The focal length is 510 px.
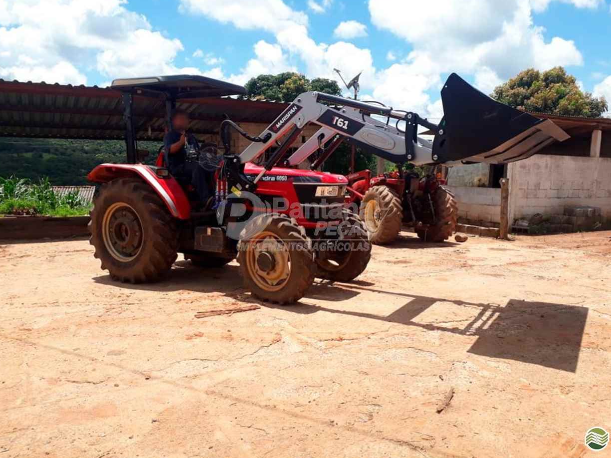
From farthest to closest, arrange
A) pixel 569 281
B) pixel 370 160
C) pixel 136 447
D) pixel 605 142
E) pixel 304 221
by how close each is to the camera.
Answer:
1. pixel 370 160
2. pixel 605 142
3. pixel 569 281
4. pixel 304 221
5. pixel 136 447

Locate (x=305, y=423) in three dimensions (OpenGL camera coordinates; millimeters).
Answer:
(3, -1185, -3132)

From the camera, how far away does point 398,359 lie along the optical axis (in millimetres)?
4175

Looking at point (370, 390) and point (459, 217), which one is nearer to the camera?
point (370, 390)

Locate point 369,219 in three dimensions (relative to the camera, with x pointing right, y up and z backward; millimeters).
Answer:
(1432, 207, -11488)

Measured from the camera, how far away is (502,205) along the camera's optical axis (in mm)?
12676

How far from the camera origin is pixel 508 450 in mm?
3014

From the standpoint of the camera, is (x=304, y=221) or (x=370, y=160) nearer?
(x=304, y=221)

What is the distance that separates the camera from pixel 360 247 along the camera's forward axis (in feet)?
21.4

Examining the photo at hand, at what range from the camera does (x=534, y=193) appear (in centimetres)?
1467

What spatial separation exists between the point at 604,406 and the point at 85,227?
39.0ft

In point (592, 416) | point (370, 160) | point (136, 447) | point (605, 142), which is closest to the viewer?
point (136, 447)

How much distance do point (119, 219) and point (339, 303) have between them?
3.12 meters

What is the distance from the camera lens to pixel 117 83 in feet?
20.9

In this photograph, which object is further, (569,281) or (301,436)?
(569,281)

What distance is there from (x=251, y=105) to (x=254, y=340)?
10078 millimetres

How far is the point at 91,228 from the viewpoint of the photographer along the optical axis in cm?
694

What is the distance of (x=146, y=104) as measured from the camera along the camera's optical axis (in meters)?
13.2

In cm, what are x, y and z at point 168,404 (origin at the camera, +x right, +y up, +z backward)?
(-88, -112, -329)

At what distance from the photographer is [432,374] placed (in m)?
3.91

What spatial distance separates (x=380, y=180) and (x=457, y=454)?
947cm

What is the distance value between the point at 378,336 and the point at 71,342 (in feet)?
8.81

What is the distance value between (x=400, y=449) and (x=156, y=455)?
4.40 feet
